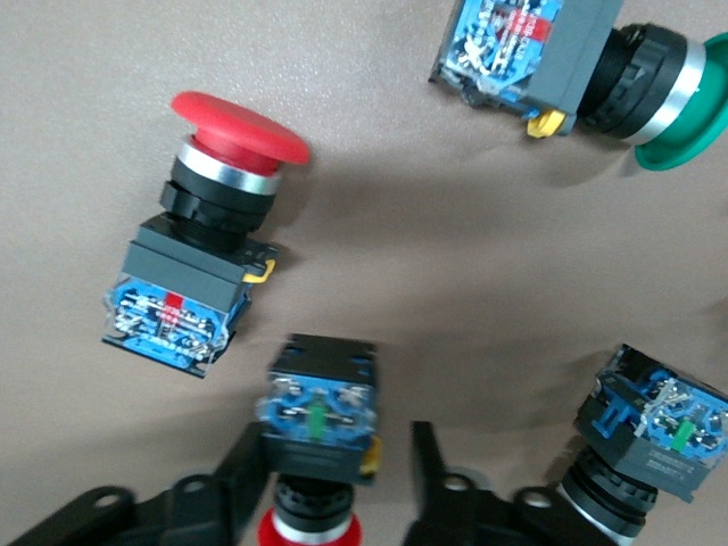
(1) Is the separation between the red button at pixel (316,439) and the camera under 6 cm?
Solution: no
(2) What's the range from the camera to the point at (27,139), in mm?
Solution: 142 mm
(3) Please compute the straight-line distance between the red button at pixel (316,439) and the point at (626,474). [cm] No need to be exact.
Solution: 11 cm
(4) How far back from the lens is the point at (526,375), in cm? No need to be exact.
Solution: 17 cm
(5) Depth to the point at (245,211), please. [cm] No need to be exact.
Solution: 12 cm
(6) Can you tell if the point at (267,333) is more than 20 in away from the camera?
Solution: no
